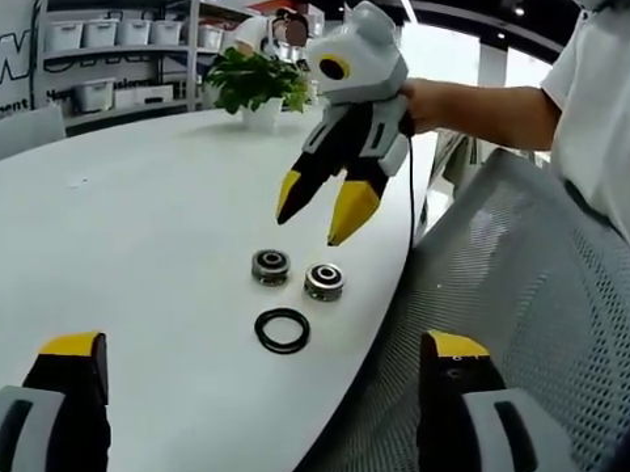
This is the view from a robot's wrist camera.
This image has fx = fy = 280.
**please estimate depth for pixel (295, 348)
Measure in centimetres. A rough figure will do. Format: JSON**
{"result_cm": 22}

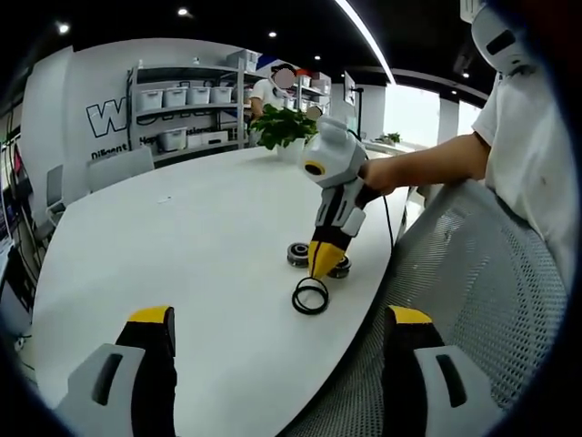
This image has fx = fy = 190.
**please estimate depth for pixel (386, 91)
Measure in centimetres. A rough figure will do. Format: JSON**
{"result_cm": 409}

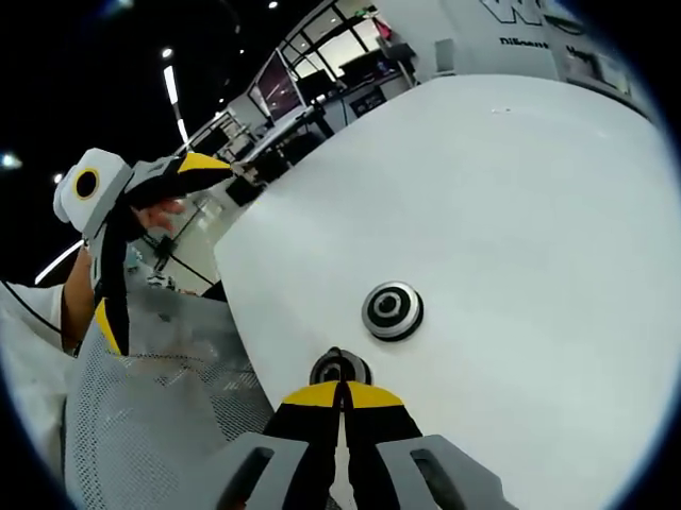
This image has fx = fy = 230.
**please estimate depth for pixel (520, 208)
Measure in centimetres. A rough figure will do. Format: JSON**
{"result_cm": 15}

